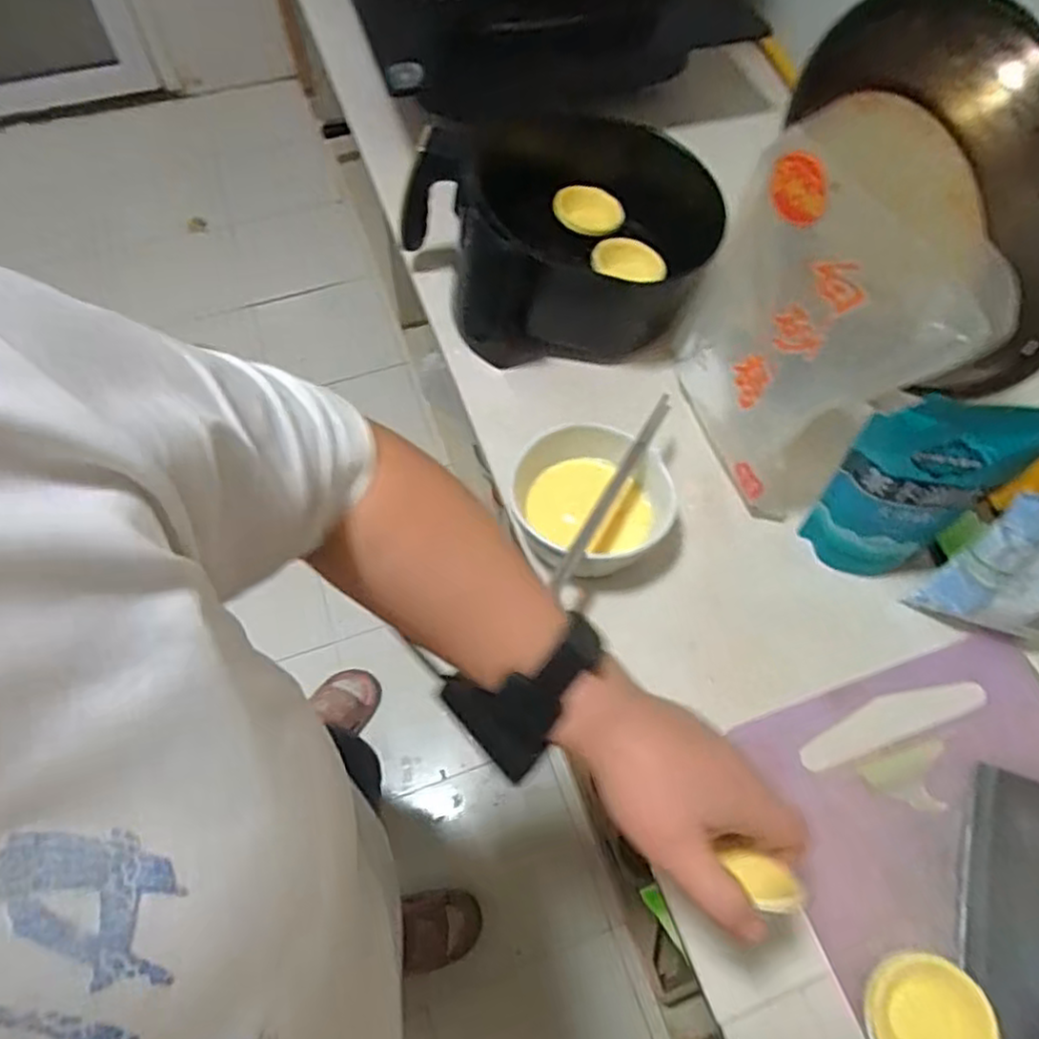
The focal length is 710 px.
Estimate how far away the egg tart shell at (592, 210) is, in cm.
69.4
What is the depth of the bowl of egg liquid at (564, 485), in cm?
56.1
